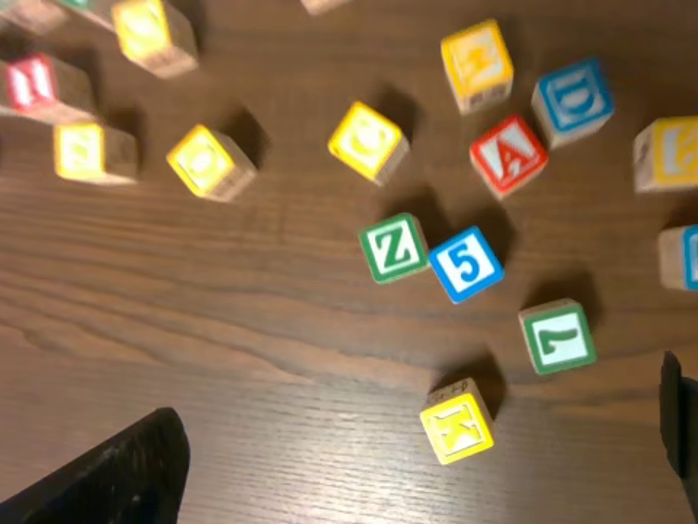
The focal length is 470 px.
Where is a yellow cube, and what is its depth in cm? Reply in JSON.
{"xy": [679, 144], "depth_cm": 22.8}
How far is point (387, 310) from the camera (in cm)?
28.1
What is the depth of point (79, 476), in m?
0.067
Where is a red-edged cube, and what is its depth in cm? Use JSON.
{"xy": [508, 153], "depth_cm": 23.9}
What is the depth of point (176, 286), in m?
0.302
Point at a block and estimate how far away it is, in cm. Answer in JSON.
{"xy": [457, 417], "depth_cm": 24.5}
